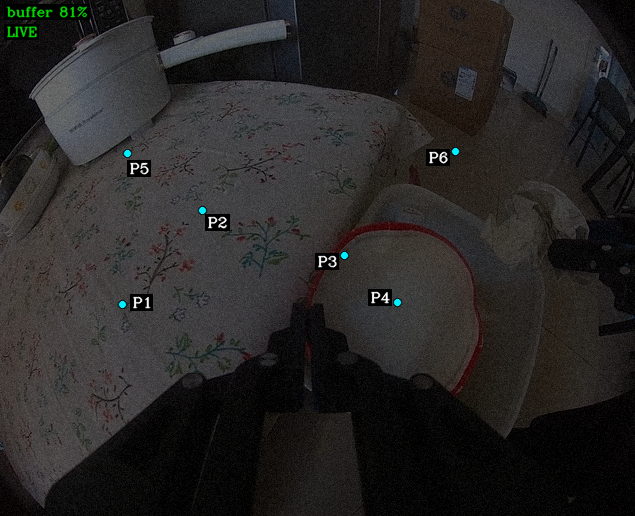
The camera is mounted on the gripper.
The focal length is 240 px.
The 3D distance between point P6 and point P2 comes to 84 centimeters.
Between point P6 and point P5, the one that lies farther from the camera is point P6.
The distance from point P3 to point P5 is 32 centimeters.
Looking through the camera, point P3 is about 14 centimeters away.
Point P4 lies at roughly 13 centimeters from the camera.
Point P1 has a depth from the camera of 14 centimeters.
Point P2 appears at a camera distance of 17 centimeters.
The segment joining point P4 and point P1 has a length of 18 centimeters.
